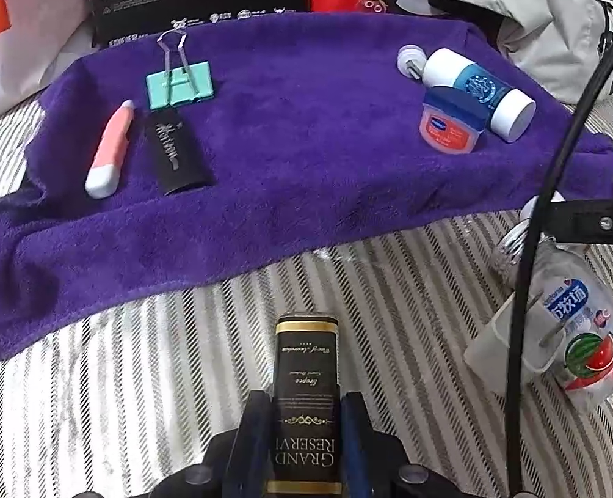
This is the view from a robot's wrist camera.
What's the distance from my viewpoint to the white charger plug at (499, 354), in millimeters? Maybe 115 millimeters.
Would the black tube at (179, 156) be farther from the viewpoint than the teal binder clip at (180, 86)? No.
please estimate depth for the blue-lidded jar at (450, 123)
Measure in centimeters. It's about 18.8 centimeters away.
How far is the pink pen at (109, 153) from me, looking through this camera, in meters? Roughly 0.183 meters from the viewpoint.
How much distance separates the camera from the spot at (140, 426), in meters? It's about 0.113 meters away.
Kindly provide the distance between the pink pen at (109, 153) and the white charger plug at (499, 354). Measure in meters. I'd say 0.209 meters.
